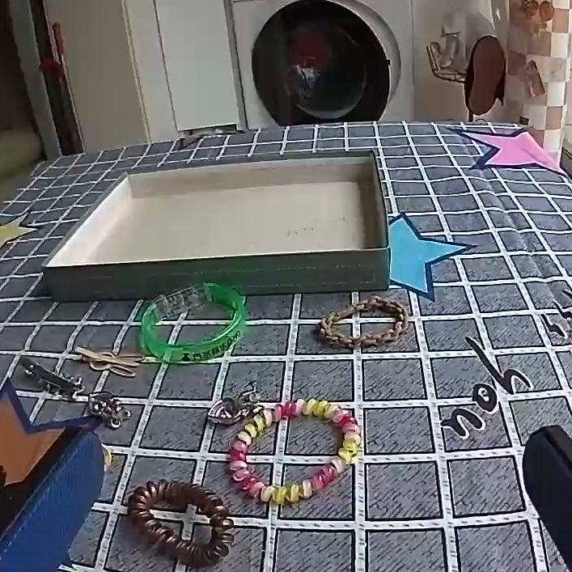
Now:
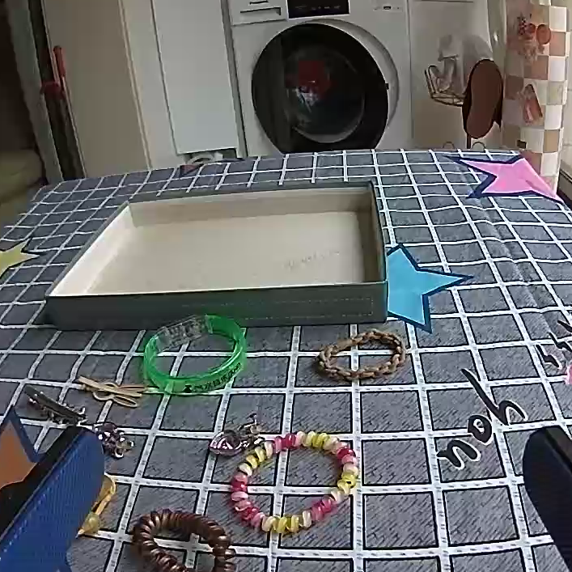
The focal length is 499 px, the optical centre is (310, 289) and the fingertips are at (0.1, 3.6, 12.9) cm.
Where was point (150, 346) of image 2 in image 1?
[148, 315]
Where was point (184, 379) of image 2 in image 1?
[182, 347]
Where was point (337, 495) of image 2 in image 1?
[339, 464]
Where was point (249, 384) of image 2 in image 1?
[248, 352]
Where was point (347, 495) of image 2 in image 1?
[348, 464]
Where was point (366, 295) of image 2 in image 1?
[368, 262]
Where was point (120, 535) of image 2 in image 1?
[116, 506]
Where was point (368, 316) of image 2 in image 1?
[370, 284]
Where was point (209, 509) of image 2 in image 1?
[207, 479]
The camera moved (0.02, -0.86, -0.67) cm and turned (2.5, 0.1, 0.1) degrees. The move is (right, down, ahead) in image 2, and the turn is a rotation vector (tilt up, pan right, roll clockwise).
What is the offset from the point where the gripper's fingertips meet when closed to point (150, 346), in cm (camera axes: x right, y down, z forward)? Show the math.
Match in image 1: (148, 315)
Lens distortion: too large to triangulate
Estimated depth ≈ 35.3 cm
Right of the camera ≈ -11.8 cm
Down from the camera ≈ 4.2 cm
Offset = (right, down, depth) - fingertips = (-11.8, 4.2, 35.3) - (0.1, 3.6, 12.9) = (-11.9, 0.6, 22.4) cm
Would the fingertips close on that exact spot? no
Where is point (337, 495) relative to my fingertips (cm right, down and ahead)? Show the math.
Match in image 1: (339, 464)
Lens distortion: too large to triangulate
Estimated depth ≈ 24.3 cm
Right of the camera ≈ 1.4 cm
Down from the camera ≈ 10.7 cm
Offset = (right, down, depth) - fingertips = (1.4, 10.7, 24.3) - (0.1, 3.6, 12.9) = (1.3, 7.1, 11.4) cm
Would the fingertips close on that exact spot? no
